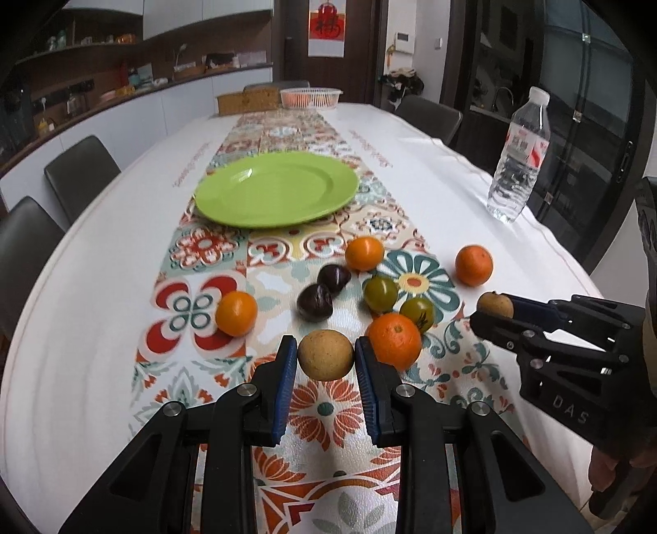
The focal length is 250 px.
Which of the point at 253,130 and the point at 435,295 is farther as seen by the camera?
the point at 253,130

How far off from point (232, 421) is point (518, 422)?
0.651 ft

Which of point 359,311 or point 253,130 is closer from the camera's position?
point 359,311

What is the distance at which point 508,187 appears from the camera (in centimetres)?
28.2

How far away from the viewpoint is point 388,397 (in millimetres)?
72

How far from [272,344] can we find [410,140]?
2.044 feet

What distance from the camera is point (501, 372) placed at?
0.16m

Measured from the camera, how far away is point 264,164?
1.208 feet

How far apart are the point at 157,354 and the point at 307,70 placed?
8.147ft

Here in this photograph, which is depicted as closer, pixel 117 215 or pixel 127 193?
pixel 117 215

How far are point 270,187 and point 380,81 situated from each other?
220.0 cm

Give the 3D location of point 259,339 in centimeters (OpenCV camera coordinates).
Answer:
(-4.9, 4.5, 17.9)

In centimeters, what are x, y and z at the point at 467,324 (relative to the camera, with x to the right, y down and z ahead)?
(12.2, 3.9, 19.1)

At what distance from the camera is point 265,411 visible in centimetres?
6.7

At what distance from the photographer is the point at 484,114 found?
148.6cm

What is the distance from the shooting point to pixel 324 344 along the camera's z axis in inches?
4.54

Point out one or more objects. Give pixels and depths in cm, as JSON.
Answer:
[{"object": "empty green plate", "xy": [275, 188], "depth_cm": 32.7}, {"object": "tan round fruit", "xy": [325, 354], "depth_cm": 11.3}, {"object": "white basket", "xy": [311, 97], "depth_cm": 79.2}, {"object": "brown box", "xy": [247, 102], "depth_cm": 79.8}]

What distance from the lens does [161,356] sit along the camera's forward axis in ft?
0.53
